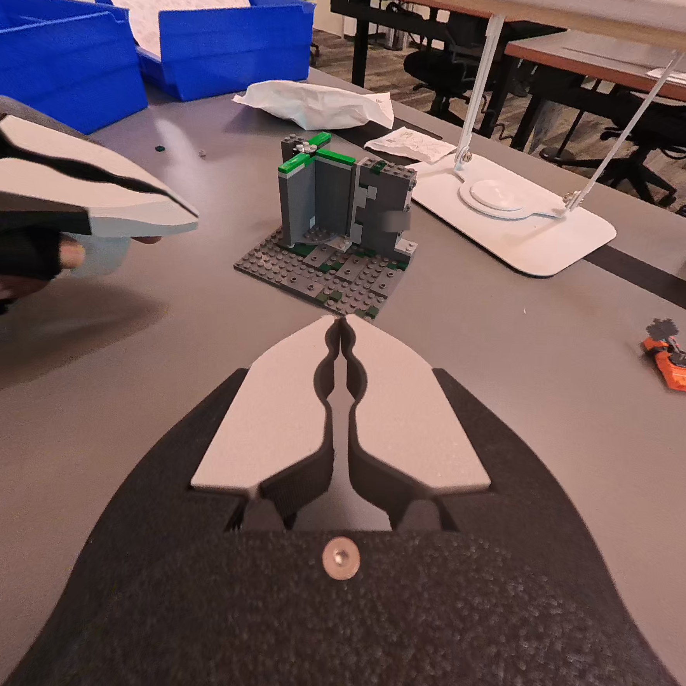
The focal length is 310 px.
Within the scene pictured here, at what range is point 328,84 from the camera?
1.952 feet

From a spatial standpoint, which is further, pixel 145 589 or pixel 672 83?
pixel 672 83

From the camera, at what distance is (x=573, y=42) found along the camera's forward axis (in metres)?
1.302

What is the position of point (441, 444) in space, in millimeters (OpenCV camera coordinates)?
(23, 24, 73)

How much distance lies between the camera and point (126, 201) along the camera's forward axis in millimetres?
160

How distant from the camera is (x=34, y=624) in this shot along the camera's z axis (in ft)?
0.418

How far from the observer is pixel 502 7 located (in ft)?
0.836

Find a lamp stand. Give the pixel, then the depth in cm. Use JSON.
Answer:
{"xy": [533, 224], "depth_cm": 33.4}

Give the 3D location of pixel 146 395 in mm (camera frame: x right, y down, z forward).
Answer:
(-120, 32, 190)

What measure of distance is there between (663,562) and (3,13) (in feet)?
2.920

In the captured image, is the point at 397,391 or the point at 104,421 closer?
the point at 397,391

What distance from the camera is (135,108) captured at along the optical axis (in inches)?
17.48

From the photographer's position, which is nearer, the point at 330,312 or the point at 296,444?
the point at 296,444

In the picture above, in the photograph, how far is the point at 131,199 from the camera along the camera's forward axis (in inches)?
6.38

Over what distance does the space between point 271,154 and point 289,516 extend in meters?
0.415

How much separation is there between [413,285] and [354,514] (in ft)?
0.599

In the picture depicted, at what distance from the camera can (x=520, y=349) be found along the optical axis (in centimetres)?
23.4

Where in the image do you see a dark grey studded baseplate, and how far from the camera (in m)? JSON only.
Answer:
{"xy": [319, 277], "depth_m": 0.261}

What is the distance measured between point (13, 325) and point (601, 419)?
0.398 m
